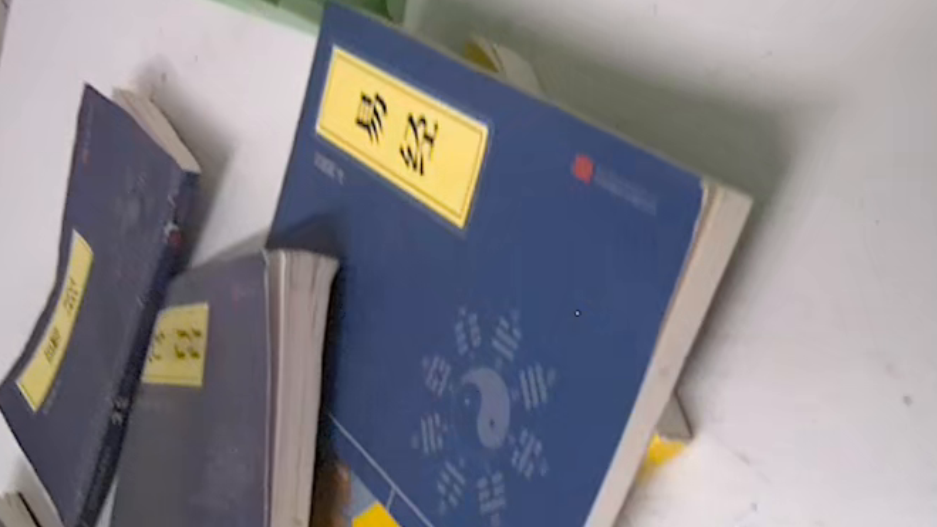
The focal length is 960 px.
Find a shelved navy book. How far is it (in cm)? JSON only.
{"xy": [526, 246], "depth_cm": 26.9}
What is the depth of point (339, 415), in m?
0.32
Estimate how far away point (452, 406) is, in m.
0.28
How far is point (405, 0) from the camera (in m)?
0.39
